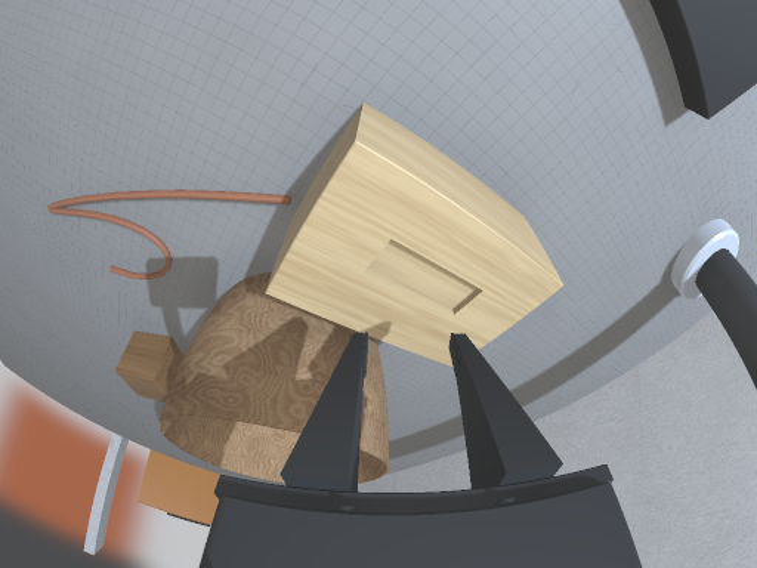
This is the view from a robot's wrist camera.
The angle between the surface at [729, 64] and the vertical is 90°.
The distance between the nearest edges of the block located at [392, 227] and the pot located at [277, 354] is 2.4 cm.
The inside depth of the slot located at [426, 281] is 0.4 cm.
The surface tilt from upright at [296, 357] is 3°.
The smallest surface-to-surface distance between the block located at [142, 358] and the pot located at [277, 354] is 6.7 cm.
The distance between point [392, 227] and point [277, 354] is 9.4 cm.
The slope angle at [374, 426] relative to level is 89°.
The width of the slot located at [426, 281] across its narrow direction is 2.1 cm.
